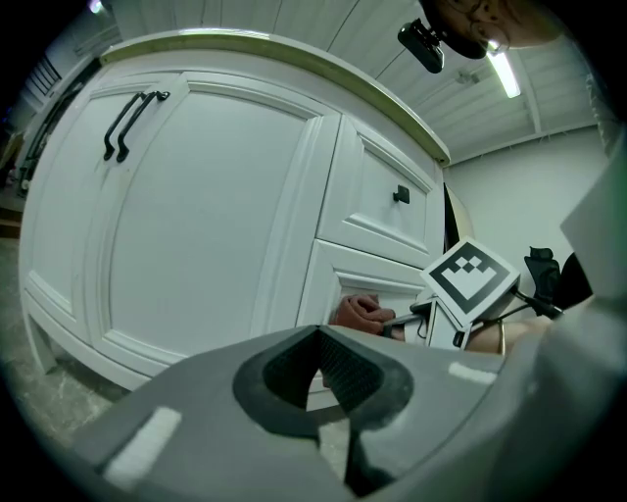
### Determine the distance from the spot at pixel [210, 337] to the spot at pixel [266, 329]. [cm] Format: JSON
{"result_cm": 6.9}

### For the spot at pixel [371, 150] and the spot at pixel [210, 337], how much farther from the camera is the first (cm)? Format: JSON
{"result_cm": 8.6}

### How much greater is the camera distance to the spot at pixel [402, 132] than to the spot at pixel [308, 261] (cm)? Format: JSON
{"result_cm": 8.7}

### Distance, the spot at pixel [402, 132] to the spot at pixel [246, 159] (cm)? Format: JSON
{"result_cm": 35.3}

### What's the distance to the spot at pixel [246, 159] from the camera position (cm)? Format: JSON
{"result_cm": 15.3}

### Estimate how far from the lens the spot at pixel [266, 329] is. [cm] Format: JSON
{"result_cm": 15.5}

